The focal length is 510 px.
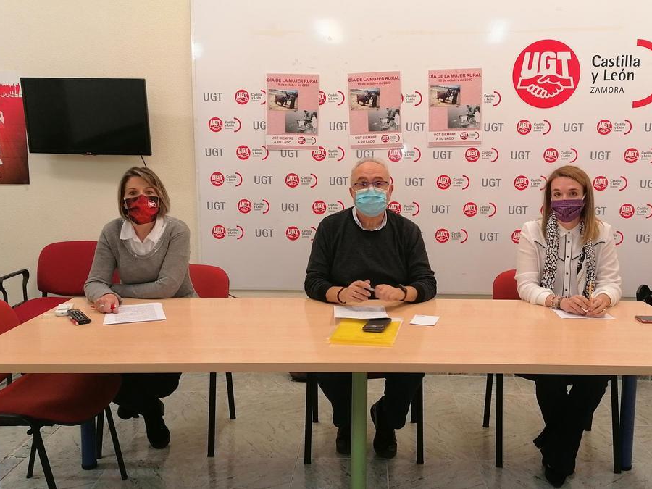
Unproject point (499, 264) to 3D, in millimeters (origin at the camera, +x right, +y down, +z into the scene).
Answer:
(1163, 136, 3340)

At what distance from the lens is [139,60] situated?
345cm

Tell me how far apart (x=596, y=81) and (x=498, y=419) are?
218 cm

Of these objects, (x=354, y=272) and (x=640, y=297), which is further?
(x=640, y=297)

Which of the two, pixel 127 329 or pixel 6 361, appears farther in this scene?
pixel 127 329

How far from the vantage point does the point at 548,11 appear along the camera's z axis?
10.1ft

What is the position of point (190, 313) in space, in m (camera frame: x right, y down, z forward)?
(-0.55, 0.28, 2.17)

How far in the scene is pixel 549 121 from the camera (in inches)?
124

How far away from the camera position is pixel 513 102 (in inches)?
125

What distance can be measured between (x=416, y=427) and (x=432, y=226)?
4.25 ft

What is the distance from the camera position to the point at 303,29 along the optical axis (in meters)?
3.27

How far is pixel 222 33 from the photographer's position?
3.33 m

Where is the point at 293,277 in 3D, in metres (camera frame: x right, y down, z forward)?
(-0.21, 0.23, 3.52)

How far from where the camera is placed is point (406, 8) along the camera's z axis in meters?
3.18

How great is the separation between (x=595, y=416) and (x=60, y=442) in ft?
9.36

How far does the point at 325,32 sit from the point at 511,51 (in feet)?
3.88

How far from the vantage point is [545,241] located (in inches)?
92.3

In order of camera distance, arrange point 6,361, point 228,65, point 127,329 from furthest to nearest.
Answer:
1. point 228,65
2. point 127,329
3. point 6,361

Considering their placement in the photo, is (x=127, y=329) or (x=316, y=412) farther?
(x=316, y=412)

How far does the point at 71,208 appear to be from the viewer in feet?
12.0

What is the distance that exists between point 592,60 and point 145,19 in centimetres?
285

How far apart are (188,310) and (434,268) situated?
177cm

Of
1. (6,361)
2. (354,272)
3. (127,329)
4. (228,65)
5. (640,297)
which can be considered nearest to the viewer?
(6,361)
